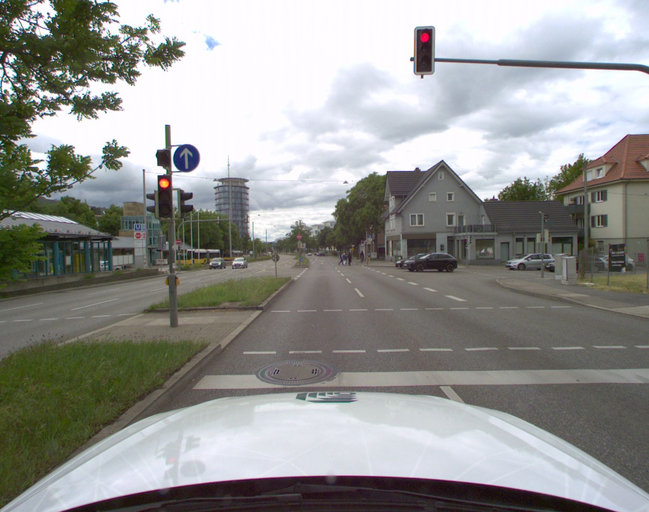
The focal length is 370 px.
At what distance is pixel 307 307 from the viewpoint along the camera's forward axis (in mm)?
10456

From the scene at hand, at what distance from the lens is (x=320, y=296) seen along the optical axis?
12.9 meters

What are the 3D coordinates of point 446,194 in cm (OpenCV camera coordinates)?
(1447, -721, 4361)

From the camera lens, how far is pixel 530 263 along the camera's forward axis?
33.6 metres

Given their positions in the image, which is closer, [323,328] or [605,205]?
[323,328]

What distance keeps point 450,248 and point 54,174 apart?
4420 cm

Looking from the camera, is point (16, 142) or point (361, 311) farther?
point (361, 311)

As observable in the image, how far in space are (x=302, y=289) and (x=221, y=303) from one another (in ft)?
18.4

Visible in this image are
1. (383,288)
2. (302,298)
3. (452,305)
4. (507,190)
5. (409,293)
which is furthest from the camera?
(507,190)

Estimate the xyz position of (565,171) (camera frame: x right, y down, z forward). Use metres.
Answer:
(35.23, -12.23, 54.10)

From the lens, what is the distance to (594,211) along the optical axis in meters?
44.0

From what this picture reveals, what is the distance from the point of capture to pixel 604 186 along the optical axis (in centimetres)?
4233

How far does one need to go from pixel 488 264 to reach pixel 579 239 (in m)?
10.1

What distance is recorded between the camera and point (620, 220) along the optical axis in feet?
132

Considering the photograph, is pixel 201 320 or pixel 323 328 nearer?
pixel 323 328

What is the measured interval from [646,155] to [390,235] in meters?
29.3

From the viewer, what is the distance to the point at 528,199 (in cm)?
4951

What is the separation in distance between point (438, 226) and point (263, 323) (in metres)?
39.0

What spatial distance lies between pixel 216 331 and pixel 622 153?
173 feet

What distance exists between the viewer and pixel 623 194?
39801mm

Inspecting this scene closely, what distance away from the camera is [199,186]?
26.0 ft

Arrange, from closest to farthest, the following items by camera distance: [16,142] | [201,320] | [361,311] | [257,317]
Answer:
[16,142]
[201,320]
[257,317]
[361,311]

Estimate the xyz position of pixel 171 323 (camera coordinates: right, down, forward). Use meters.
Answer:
(-3.42, 1.49, 8.18)
